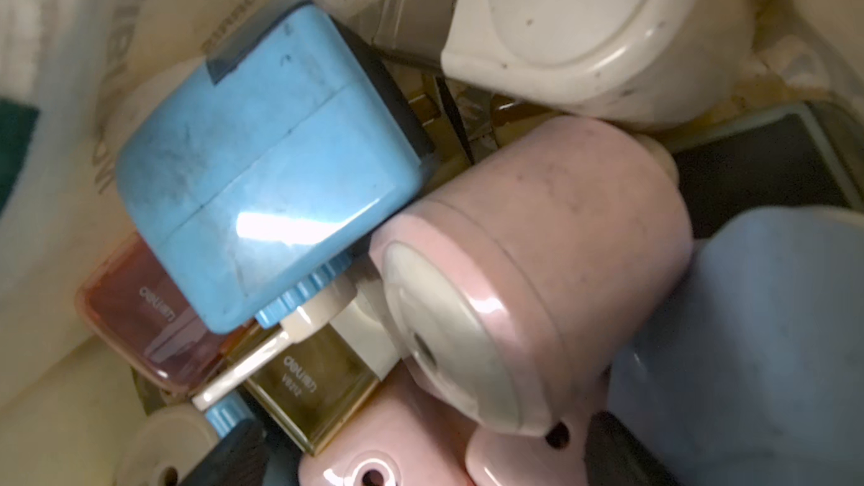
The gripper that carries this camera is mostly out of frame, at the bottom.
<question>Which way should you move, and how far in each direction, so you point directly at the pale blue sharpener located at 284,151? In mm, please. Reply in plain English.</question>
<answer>Move 35 mm left and 54 mm up to align with the pale blue sharpener located at 284,151.</answer>
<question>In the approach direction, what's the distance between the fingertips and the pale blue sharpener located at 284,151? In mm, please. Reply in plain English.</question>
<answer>About 36 mm.</answer>
